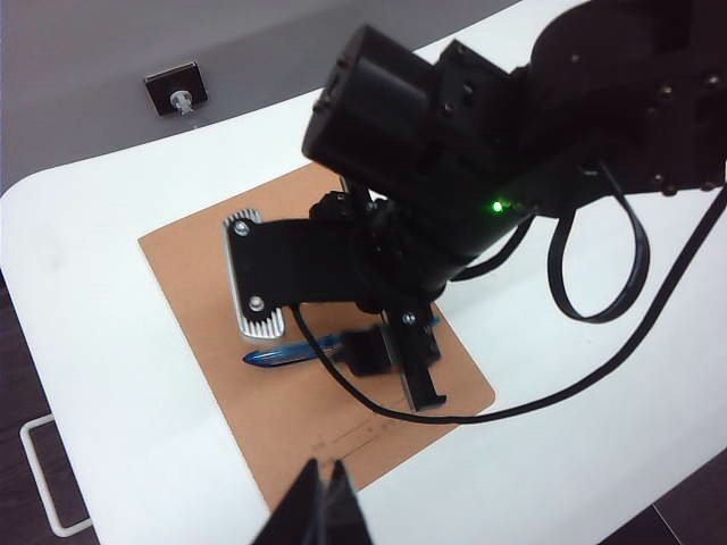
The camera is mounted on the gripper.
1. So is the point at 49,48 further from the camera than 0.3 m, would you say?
yep
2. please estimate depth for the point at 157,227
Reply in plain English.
Depth: 0.431 m.
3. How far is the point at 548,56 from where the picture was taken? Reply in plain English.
0.197 m from the camera.
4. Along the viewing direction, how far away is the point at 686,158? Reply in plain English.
0.176 m from the camera.
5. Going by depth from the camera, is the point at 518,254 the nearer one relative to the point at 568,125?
nope
